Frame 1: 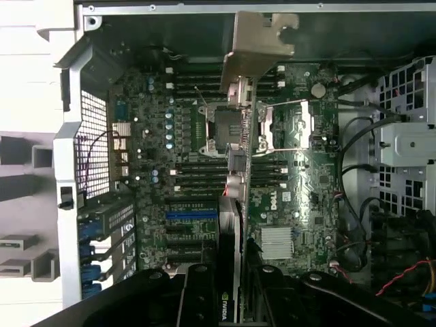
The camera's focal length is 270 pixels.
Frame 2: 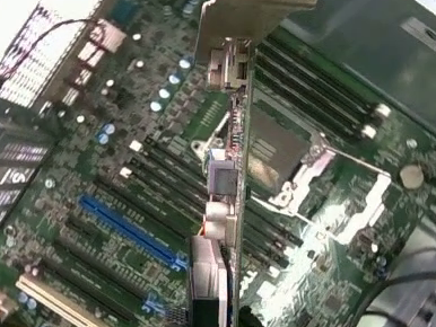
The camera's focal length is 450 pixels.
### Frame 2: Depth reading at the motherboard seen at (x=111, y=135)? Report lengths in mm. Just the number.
358

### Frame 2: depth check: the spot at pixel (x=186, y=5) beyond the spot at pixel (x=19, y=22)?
yes

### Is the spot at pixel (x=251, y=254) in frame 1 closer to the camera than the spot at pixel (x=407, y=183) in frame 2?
yes

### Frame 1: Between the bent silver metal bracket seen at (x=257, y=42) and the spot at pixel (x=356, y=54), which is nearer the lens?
bent silver metal bracket seen at (x=257, y=42)

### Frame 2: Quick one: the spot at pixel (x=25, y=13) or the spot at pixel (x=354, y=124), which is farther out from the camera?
spot at pixel (x=354, y=124)

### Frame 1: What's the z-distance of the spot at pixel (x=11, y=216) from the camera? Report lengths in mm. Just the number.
381

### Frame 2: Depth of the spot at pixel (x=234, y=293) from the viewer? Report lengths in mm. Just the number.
129

